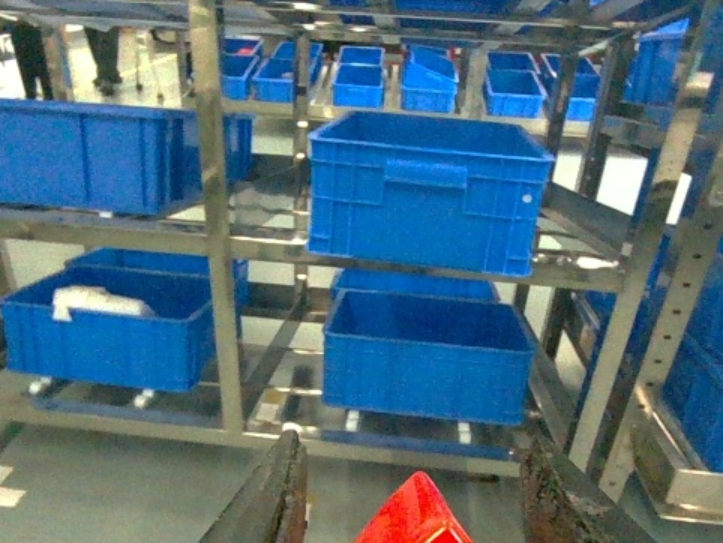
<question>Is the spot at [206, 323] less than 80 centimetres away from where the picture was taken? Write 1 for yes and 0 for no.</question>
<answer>0</answer>
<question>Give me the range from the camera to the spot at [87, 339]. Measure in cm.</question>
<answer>~123.8 centimetres</answer>
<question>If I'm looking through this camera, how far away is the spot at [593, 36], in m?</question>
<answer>~1.222 metres</answer>
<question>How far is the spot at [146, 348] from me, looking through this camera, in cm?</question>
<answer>~123.3 centimetres</answer>
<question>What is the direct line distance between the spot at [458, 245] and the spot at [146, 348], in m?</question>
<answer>~0.729 metres</answer>
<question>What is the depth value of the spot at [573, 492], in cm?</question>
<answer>~7.8 centimetres</answer>
